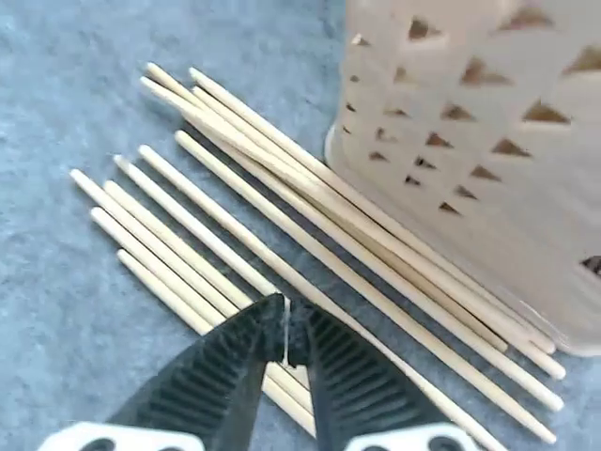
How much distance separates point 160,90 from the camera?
19.0 centimetres

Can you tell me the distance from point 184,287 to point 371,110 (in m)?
0.101

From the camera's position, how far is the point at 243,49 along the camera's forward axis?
0.204 meters

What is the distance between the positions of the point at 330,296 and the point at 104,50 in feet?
0.516

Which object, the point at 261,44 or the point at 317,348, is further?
the point at 261,44

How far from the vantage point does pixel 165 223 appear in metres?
0.181

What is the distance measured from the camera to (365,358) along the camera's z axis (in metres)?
0.099

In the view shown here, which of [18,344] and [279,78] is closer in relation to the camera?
[18,344]

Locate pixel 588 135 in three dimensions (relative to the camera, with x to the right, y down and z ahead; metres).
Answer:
(0.055, -0.018, 0.085)

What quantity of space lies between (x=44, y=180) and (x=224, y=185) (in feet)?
0.256

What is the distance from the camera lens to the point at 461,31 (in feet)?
0.285

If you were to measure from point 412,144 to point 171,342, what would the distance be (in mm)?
119

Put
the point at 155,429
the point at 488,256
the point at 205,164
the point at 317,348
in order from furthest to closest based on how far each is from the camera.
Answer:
the point at 205,164 > the point at 488,256 > the point at 317,348 > the point at 155,429

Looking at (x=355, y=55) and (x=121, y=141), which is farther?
(x=121, y=141)

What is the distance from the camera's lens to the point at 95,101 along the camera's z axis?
0.195 meters

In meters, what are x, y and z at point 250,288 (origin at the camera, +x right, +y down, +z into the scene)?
(-0.026, 0.026, 0.176)

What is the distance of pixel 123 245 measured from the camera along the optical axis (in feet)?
0.578

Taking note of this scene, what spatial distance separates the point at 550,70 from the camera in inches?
3.11

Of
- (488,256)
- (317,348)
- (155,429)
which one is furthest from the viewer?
(488,256)

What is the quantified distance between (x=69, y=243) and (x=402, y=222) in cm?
14.1

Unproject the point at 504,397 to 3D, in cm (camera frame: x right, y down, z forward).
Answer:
(7.4, 6.6, 16.3)

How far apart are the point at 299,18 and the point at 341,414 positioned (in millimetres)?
188

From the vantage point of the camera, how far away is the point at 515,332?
168mm
